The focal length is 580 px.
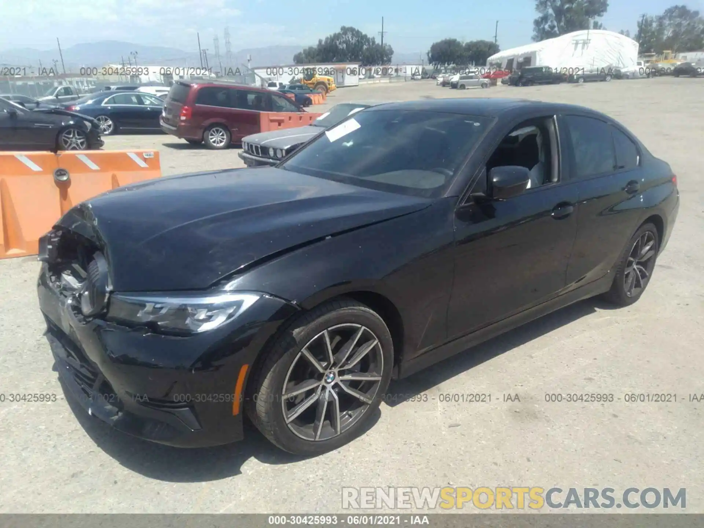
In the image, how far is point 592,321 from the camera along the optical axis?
4.70m

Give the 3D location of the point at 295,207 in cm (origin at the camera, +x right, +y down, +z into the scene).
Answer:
(-29, -29, 299)

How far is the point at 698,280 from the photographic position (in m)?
5.73

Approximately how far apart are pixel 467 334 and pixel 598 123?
2.11m

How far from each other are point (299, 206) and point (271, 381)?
36.8 inches

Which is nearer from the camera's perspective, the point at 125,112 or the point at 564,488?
the point at 564,488

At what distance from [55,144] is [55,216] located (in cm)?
838

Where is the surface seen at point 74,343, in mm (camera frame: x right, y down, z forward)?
(-1344, 385, 2799)

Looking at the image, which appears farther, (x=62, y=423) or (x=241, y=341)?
(x=62, y=423)

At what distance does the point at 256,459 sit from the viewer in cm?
288

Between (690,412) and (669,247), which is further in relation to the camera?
(669,247)

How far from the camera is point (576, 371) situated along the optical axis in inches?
153

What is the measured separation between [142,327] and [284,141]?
24.1ft

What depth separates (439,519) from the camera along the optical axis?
258 centimetres

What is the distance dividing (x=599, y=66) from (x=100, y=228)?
77251 millimetres

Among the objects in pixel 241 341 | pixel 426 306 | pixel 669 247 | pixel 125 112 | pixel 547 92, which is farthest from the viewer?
pixel 547 92

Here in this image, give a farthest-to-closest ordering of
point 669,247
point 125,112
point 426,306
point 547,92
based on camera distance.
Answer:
point 547,92 > point 125,112 > point 669,247 > point 426,306

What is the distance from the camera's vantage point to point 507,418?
3336 mm

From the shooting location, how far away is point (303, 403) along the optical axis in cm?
276

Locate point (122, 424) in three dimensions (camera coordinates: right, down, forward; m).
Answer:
(-1.01, 0.70, 2.53)

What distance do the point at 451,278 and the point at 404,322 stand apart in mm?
394

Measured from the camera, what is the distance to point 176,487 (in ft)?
8.77

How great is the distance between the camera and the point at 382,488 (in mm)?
2727
